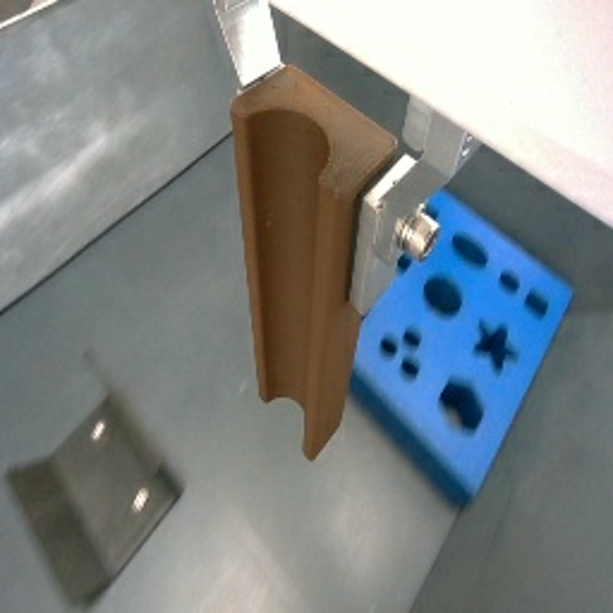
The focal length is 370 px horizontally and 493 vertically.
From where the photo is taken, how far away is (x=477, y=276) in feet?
1.396

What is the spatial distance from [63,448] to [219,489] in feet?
0.536

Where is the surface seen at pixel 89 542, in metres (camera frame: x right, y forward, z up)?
(-0.192, 0.339, -0.163)

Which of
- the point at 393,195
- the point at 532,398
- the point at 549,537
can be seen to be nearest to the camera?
the point at 393,195

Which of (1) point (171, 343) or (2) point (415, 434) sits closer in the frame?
(2) point (415, 434)

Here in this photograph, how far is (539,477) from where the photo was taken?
0.336 metres

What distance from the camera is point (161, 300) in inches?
18.30

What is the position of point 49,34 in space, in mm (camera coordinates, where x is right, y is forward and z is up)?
(-319, 472, 260)

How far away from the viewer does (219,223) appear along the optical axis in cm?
52.0

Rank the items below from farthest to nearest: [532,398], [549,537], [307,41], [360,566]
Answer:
[307,41], [532,398], [360,566], [549,537]

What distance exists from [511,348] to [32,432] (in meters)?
0.509

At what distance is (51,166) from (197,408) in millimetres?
307

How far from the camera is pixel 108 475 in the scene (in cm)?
36.8

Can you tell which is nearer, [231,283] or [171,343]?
[171,343]

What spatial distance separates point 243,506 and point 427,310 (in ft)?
0.805

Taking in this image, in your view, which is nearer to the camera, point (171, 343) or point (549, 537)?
point (549, 537)

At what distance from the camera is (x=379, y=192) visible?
0.104m

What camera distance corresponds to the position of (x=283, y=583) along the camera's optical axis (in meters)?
0.338

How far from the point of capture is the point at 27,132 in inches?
18.12

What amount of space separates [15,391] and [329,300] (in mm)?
437

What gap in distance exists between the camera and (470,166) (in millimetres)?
471

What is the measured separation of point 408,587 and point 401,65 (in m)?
0.354

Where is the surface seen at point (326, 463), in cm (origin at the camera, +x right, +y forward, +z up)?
(2.8, 38.5, -12.1)
